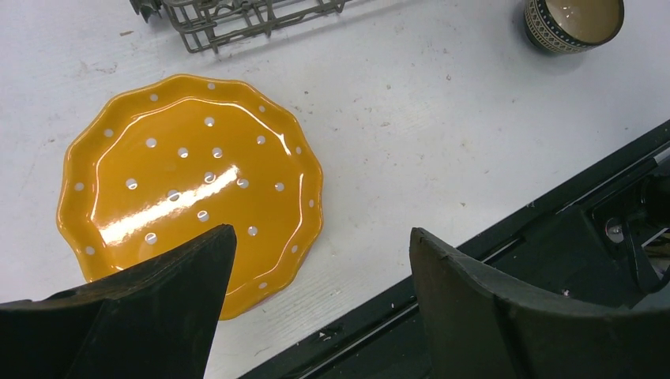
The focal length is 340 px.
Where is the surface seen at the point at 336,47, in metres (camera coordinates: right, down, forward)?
(0.004, -0.162, 0.378)

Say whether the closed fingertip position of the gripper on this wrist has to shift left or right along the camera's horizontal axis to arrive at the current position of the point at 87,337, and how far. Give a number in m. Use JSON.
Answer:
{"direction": "left", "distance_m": 0.039}

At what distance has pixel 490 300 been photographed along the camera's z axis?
72mm

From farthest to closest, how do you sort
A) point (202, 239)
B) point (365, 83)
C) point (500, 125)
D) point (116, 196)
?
point (500, 125) → point (365, 83) → point (116, 196) → point (202, 239)

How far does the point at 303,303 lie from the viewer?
1.089 ft

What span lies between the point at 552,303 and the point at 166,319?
91 millimetres

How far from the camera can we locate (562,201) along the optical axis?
0.418 meters

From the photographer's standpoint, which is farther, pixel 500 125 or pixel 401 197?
pixel 500 125

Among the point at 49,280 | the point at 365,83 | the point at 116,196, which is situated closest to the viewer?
the point at 116,196

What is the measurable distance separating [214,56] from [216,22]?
3.6 centimetres

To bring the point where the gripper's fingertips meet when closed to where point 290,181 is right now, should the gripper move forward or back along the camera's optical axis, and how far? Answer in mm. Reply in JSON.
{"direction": "forward", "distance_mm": 150}

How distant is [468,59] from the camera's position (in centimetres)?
41.1

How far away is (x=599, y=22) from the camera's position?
1.337 ft

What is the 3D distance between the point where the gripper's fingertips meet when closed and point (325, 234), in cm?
19.8

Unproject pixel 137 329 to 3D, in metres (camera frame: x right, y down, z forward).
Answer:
(-0.044, 0.031, 0.077)

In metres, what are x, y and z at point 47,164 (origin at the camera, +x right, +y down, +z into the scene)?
(-0.255, -0.026, 0.302)

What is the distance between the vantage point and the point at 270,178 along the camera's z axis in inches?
11.63

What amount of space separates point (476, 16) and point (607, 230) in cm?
31.0

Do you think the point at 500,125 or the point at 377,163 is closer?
the point at 377,163

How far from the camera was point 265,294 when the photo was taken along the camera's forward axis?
0.888ft

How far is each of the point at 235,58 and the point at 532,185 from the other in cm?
36.8

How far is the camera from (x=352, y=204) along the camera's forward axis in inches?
14.03

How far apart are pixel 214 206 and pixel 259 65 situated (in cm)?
16.4

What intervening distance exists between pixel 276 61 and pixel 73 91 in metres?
0.193

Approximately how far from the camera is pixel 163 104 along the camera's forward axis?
27.8 cm

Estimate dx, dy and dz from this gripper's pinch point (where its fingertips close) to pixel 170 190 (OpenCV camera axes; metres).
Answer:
(-0.125, -0.019, 0.123)
